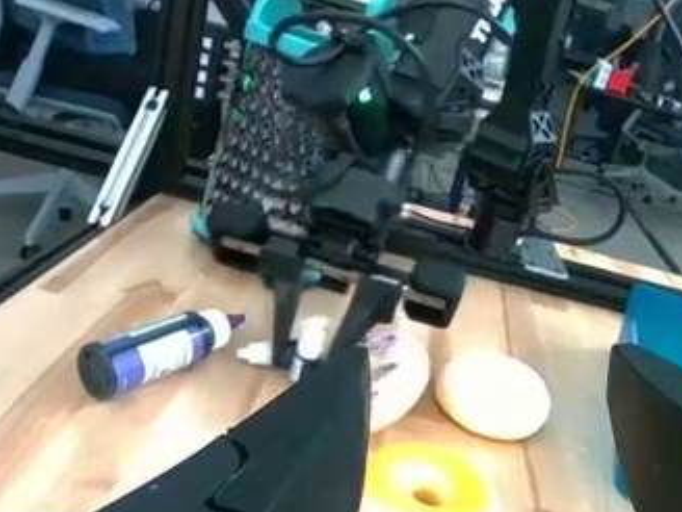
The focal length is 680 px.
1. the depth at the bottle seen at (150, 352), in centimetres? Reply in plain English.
Approximately 40.6 centimetres.
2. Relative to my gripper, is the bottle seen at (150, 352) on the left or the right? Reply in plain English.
From what I can see, left.
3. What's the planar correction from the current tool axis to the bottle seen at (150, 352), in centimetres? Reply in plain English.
Go 18.6 centimetres left and 13.5 centimetres down.
